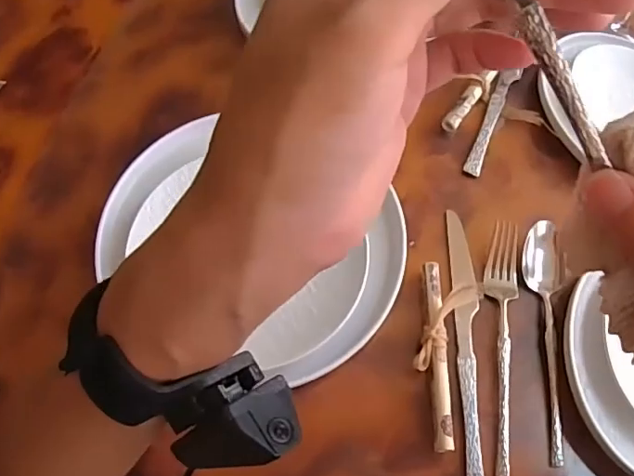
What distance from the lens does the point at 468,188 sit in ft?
1.56

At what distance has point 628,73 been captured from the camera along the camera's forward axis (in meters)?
0.51

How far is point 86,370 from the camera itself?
0.21 metres

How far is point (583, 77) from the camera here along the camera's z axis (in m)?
0.51

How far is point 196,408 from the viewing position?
217 millimetres
